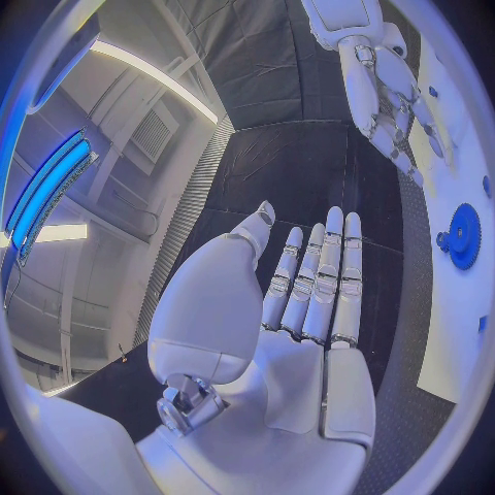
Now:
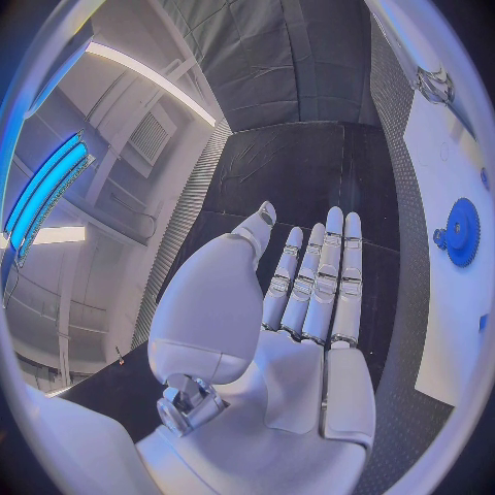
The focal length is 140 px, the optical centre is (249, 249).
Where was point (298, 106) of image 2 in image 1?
[301, 105]
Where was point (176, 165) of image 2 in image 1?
[179, 163]
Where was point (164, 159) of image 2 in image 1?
[166, 156]
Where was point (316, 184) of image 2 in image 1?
[319, 183]
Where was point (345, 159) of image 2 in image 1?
[349, 158]
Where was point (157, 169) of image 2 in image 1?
[159, 167]
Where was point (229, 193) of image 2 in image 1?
[232, 191]
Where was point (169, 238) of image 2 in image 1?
[172, 236]
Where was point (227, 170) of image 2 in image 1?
[230, 168]
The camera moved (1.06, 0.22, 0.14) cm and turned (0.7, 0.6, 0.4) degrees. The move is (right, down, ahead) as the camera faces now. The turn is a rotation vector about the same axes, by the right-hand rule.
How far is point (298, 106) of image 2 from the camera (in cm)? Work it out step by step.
In image 1: (301, 105)
Lens distortion: too large to triangulate
Estimated depth ~ 87.4 cm
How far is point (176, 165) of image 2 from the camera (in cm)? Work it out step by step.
In image 1: (179, 163)
Lens distortion: too large to triangulate
Estimated depth ~ 167.3 cm
